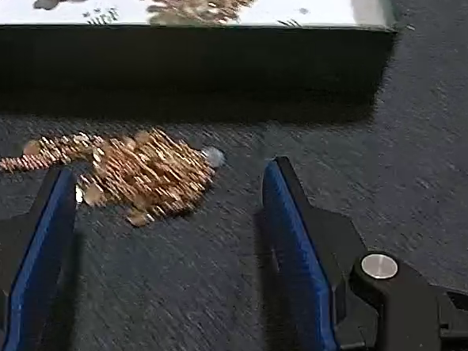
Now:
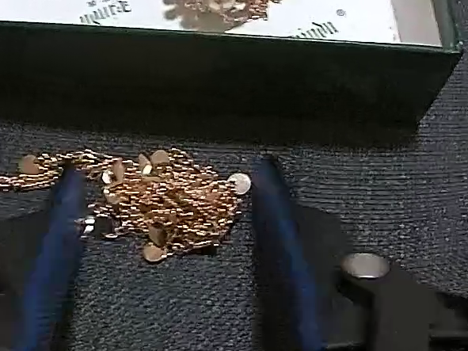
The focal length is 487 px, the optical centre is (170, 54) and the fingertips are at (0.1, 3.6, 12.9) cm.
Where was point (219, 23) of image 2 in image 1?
[195, 24]
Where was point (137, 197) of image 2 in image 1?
[121, 168]
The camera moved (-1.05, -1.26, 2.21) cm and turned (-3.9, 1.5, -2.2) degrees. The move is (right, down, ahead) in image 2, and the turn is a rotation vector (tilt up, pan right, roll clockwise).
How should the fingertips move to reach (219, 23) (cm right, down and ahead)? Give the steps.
In image 1: (195, 24)
Lens distortion: small
Without the rotation = (195, 24) rotated by (3.9, -1.5, 2.2) degrees = (184, -9)
Parallax in x = 184 - 219 = -35 px
Pixels from centre = 184 - 170 = 14 px
Depth = (focal length * move right - pixels from centre * move ahead) / parallax = (487 * (-1.05) - 14 * 2.21) / (-35) = (-511.35 - 30.94) / (-35) = -542.29 / (-35) = 15.5 cm
Right of the camera = (x - centre x) * depth / focal length = (219 - 170) * 15.5 / 487 = 1.6 cm
Down from the camera = (y - centre y) * depth / focal length = (23 - 54) * 15.5 / 487 = -1.0 cm
From the fingertips = (right, down, depth) - fingertips = (1.6, -1.0, 15.5) - (0.1, 3.6, 12.9) = (1.5, -4.6, 2.6) cm
Between the fingers? no
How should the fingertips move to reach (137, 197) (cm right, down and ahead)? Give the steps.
In image 1: (121, 168)
Lens distortion: small
Without the rotation = (121, 168) rotated by (3.9, -1.5, 2.2) degrees = (105, 132)
Parallax in y = 132 - 197 = -65 px
Pixels from centre = 132 - 54 = 78 px
Depth = (focal length * move down - pixels from centre * move ahead) / parallax = (487 * (-1.26) - 78 * 2.21) / (-65) = (-613.62 - 172.38) / (-65) = -786 / (-65) = 12.1 cm
Right of the camera = (x - centre x) * depth / focal length = (137 - 170) * 12.1 / 487 = -0.8 cm
Down from the camera = (y - centre y) * depth / focal length = (197 - 54) * 12.1 / 487 = 3.6 cm
From the fingertips = (right, down, depth) - fingertips = (-0.8, 3.6, 12.1) - (0.1, 3.6, 12.9) = (-0.9, 0.0, -0.8) cm
Between the fingers? yes
